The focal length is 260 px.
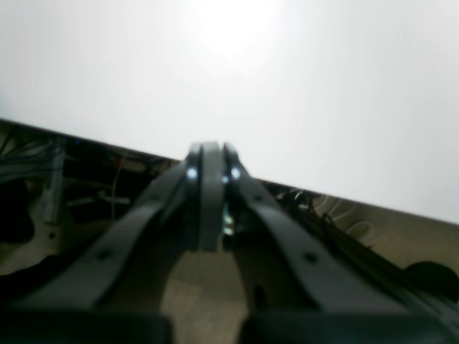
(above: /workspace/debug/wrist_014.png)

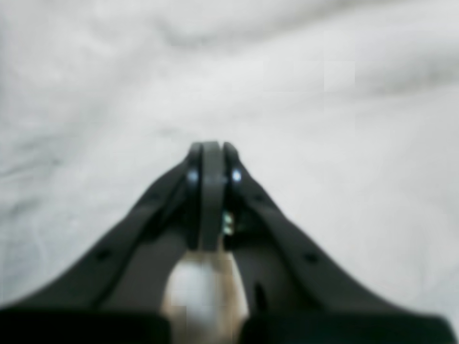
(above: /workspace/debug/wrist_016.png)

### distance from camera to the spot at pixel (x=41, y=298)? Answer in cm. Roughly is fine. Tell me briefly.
5 centimeters, roughly.

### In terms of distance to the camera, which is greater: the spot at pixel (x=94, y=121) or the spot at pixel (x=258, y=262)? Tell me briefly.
Farther: the spot at pixel (x=94, y=121)

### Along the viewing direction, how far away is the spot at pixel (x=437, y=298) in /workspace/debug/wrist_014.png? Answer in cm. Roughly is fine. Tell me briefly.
About 31 centimeters.

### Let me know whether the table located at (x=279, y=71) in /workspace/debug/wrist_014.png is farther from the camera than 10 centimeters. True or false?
True.

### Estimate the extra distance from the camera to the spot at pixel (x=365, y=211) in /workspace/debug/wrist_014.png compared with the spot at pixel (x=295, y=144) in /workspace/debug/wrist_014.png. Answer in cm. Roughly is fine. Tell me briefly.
Roughly 75 centimeters farther from the camera.

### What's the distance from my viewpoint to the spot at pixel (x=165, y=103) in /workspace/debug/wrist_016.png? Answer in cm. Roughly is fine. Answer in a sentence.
The depth is 12 centimeters.

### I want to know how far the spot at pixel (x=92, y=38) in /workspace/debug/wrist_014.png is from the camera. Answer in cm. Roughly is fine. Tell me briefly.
Somewhere near 16 centimeters.

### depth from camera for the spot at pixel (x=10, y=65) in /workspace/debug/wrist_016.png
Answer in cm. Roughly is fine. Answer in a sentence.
Its depth is about 11 centimeters.

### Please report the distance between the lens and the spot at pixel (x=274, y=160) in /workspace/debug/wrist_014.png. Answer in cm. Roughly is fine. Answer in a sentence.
Its depth is about 17 centimeters.

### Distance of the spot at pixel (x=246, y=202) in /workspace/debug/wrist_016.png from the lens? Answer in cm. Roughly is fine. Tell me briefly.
Depth: 9 centimeters.

